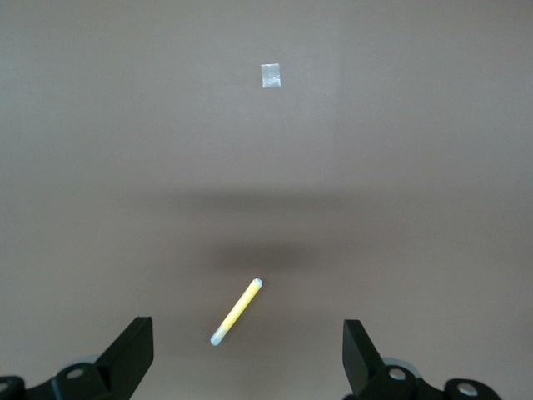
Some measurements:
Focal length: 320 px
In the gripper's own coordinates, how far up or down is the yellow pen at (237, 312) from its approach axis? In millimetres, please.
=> Down: 135 millimetres.
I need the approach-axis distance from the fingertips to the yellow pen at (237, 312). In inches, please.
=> 12.7 inches.
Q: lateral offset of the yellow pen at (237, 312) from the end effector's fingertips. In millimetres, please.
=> Left: 39 millimetres.
